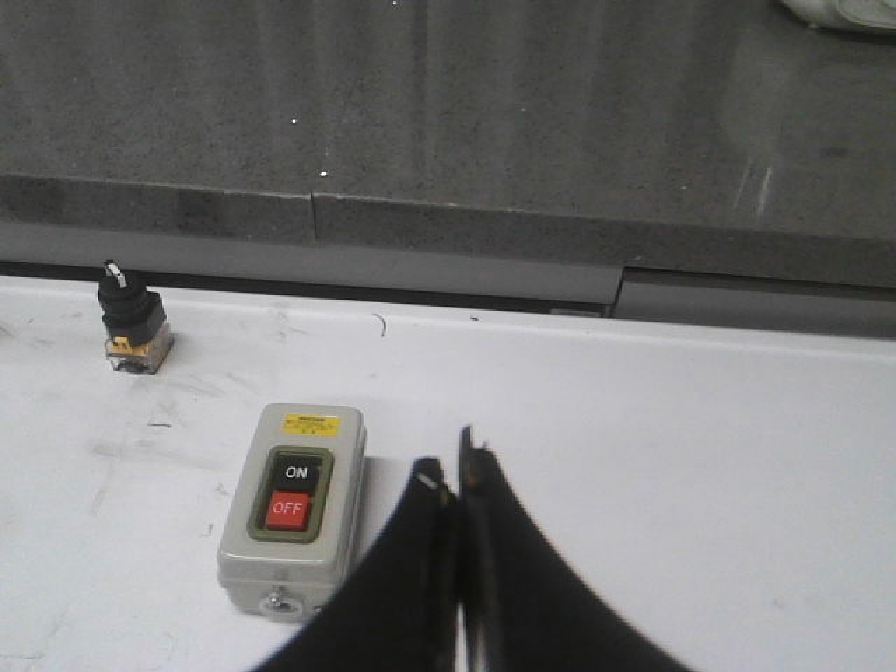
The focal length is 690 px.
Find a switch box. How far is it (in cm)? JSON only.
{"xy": [287, 539], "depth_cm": 31.6}
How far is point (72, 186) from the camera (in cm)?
46.5
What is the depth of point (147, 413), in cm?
43.3
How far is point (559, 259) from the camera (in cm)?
48.3
